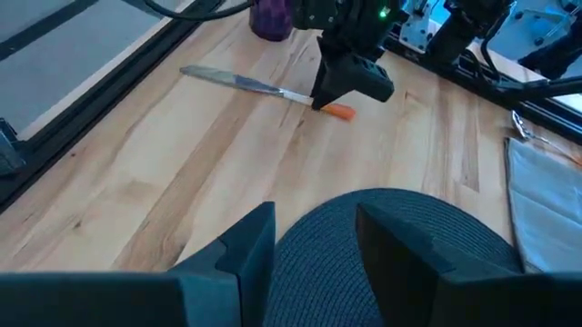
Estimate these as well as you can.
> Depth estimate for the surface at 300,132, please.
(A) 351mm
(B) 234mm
(A) 351mm
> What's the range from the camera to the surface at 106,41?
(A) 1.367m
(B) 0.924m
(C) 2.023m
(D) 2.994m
(A) 1.367m
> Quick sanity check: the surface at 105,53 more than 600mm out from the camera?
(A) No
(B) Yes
(B) Yes
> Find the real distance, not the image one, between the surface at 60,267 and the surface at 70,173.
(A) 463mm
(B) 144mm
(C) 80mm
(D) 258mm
(C) 80mm
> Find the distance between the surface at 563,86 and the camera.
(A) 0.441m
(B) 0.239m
(A) 0.441m
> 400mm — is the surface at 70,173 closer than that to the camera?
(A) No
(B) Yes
(B) Yes
